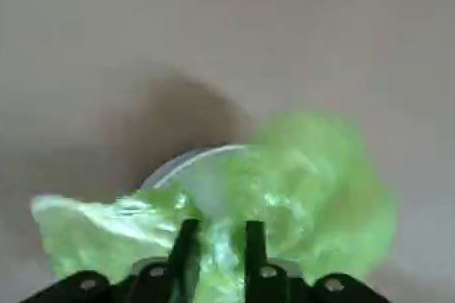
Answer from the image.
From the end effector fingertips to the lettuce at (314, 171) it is 47 millimetres.
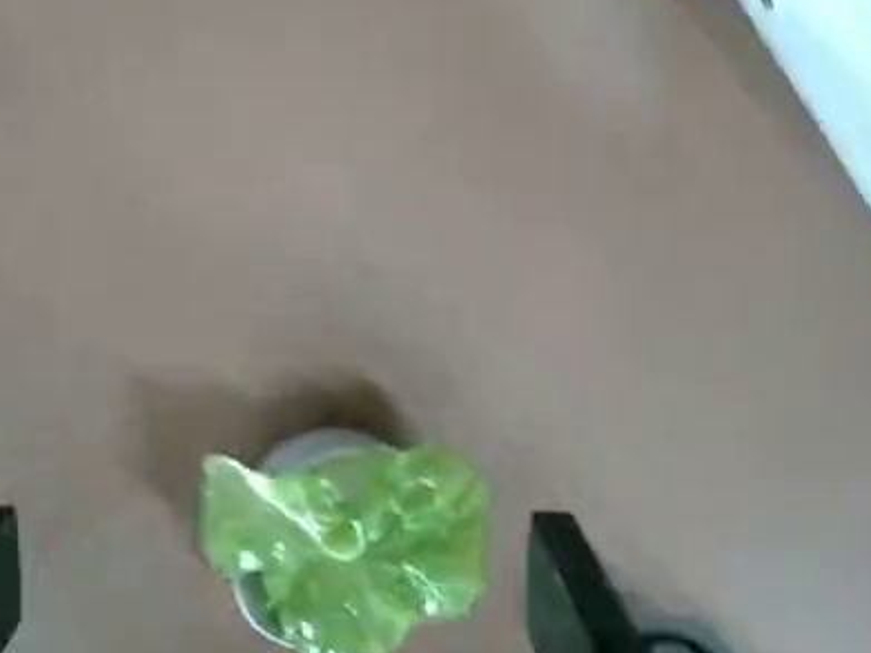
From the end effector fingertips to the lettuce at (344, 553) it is 273 millimetres.
